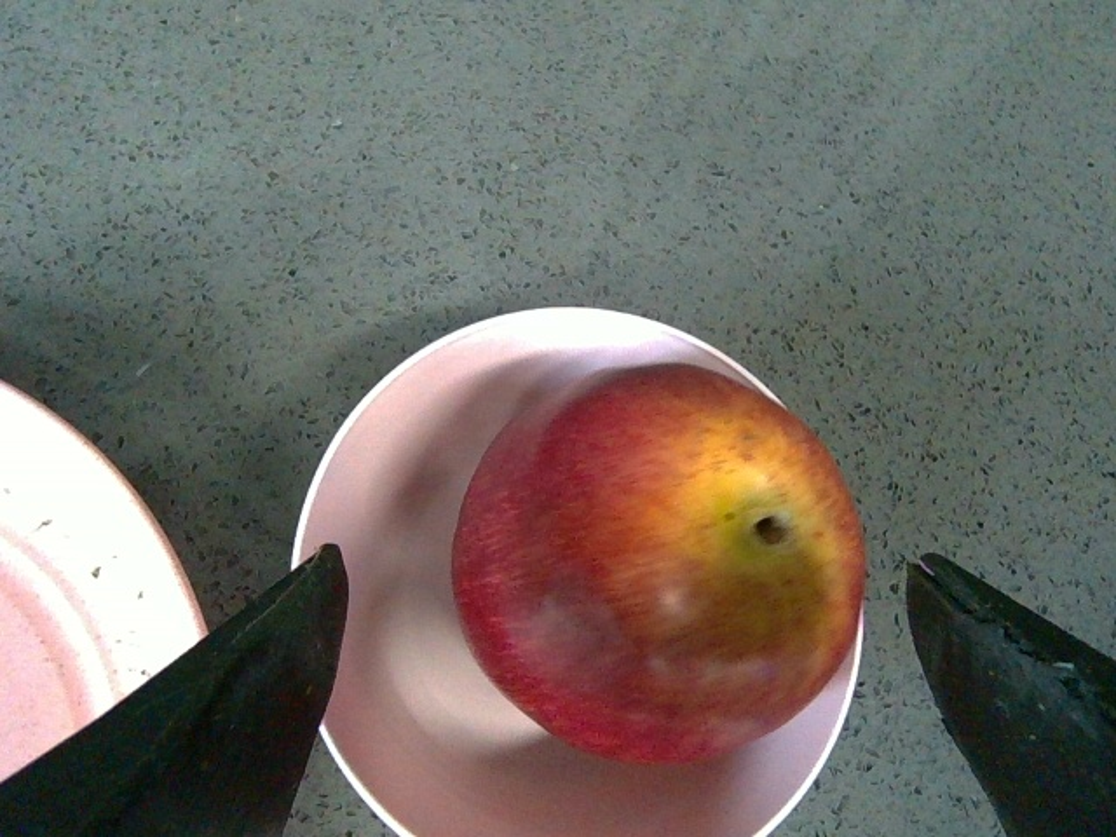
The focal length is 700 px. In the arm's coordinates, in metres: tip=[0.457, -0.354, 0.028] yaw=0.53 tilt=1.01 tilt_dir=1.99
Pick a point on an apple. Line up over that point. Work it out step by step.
Apple: pixel (660, 539)
Where the gripper would land: (605, 586)
Offset right in the image: about 0.009 m
Offset up in the image: about 0.007 m
Image right, in the arm's axes = (cos(yaw), sin(yaw)) = (cos(0.53), sin(0.53)) = (0.863, 0.506)
Image up, in the arm's axes = (-sin(yaw), cos(yaw)) = (-0.506, 0.863)
Move = offset right * image right + offset up * image up = 0.009 * (0.863, 0.506) + 0.007 * (-0.506, 0.863) = (0.004, 0.011) m
Target = tip + move = (0.457, -0.354) + (0.004, 0.011) = (0.461, -0.343) m
Distance to move = sqrt(0.004^2 + 0.011^2) = 0.012 m
Lined up to begin with (within 0.02 m)? 0.012 < 0.02, so yes
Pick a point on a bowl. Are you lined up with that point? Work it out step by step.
Bowl: pixel (447, 762)
Where the gripper would land: (605, 586)
Offset right in the image: about -0.017 m
Offset up in the image: about -0.024 m
Image right, in the arm's axes = (cos(yaw), sin(yaw)) = (cos(0.53), sin(0.53)) = (0.863, 0.506)
Image up, in the arm's axes = (-sin(yaw), cos(yaw)) = (-0.506, 0.863)
Move = offset right * image right + offset up * image up = -0.017 * (0.863, 0.506) + (-0.024) * (-0.506, 0.863) = (-0.003, -0.029) m
Target = tip + move = (0.457, -0.354) + (-0.003, -0.029) = (0.454, -0.383) m
Distance to move = sqrt((-0.003)^2 + (-0.029)^2) = 0.029 m
Lined up (within 0.02 m)? 0.029 >= 0.02, so no
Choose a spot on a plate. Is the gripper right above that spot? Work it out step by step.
Plate: pixel (98, 605)
Where the gripper would land: (605, 586)
Offset right in the image: about -0.098 m
Offset up in the image: about 0.007 m (as if seen from straight overhead; perspective puts the point's pixel below the landing spot)
Image right, in the arm's axes = (cos(yaw), sin(yaw)) = (cos(0.53), sin(0.53)) = (0.863, 0.506)
Image up, in the arm's axes = (-sin(yaw), cos(yaw)) = (-0.506, 0.863)
Move = offset right * image right + offset up * image up = -0.098 * (0.863, 0.506) + 0.007 * (-0.506, 0.863) = (-0.088, -0.044) m
Target = tip + move = (0.457, -0.354) + (-0.088, -0.044) = (0.369, -0.398) m
Distance to move = sqrt((-0.088)^2 + (-0.044)^2) = 0.098 m
Lined up (within 0.02 m)? 0.098 >= 0.02, so no
